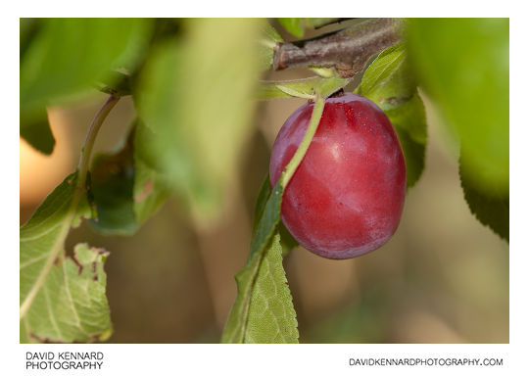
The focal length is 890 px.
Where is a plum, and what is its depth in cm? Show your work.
Pixel: (342, 177)
Edges: (342, 95), (342, 258)
Size in the image = 258 − 95 = 163 px
Real size ≈ 4.3 cm
Distance = focal length × real size ÷ size in the image = 890 × 4.3 ÷ 163 = 23.5 cm
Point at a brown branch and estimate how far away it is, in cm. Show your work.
Pixel: (340, 47)
Edges: (273, 63), (400, 33)
Size in the image = √((400 − 273)² + (63 − 33)²) = 130 px
Real size ≈ 3.1 cm
Distance = focal length × real size ÷ size in the image = 890 × 3.1 ÷ 130 = 21.2 cm
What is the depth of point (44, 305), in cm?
25.6
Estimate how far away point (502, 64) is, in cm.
14.4
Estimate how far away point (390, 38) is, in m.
0.213
